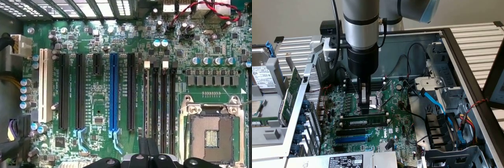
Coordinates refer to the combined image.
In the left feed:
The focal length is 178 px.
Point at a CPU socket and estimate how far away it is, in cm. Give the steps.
Pixel: (213, 134)
Endpoints: (179, 134), (244, 134)
Apparent span = 244 - 179 = 65 px
Actual span ≈ 7.7 cm
Depth = focal length × actual span / apparent span = 178 × 7.7 / 65 = 21.1 cm
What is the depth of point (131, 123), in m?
0.208
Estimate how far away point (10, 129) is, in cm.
18.4
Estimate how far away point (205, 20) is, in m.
0.211
